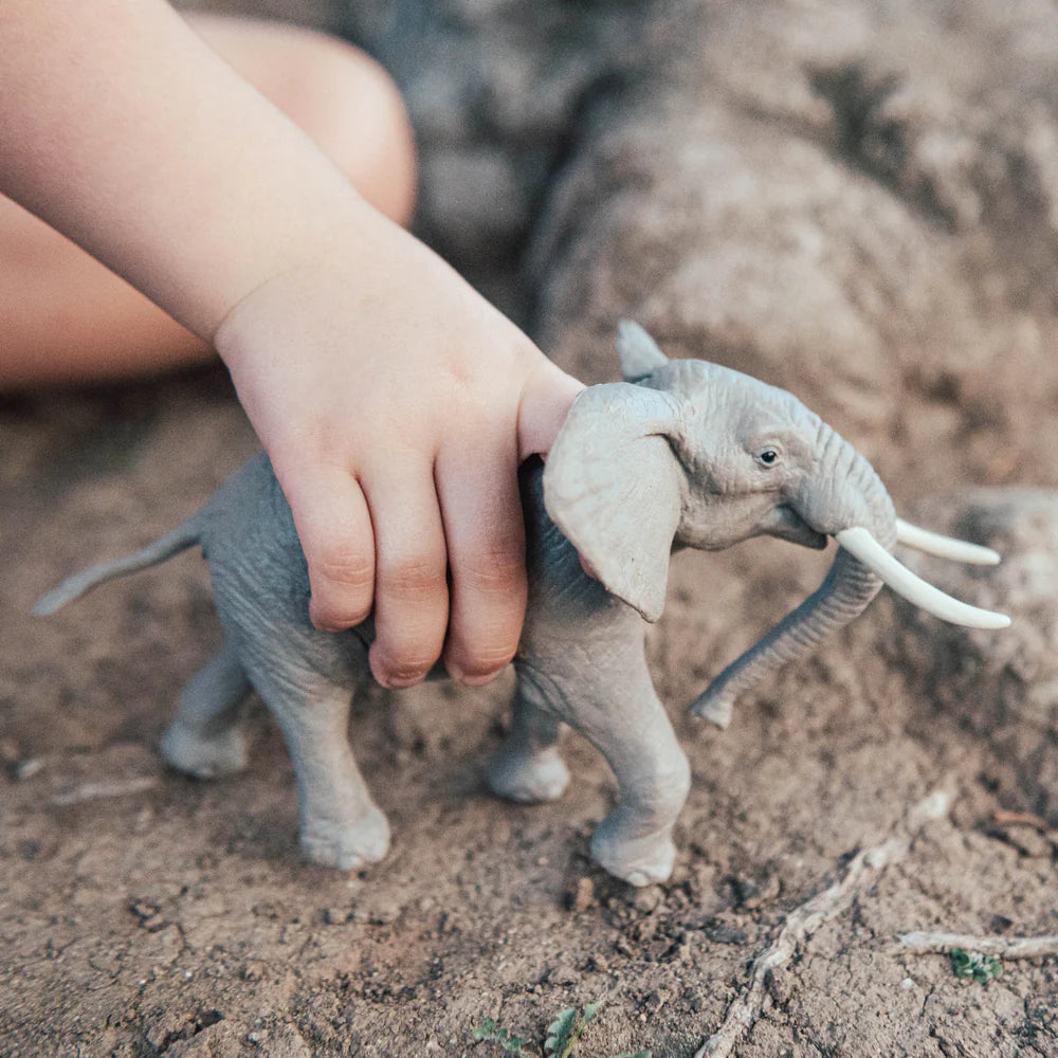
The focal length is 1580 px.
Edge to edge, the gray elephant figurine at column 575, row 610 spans 7.0 centimetres.
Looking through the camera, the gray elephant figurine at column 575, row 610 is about 25.1 centimetres away.
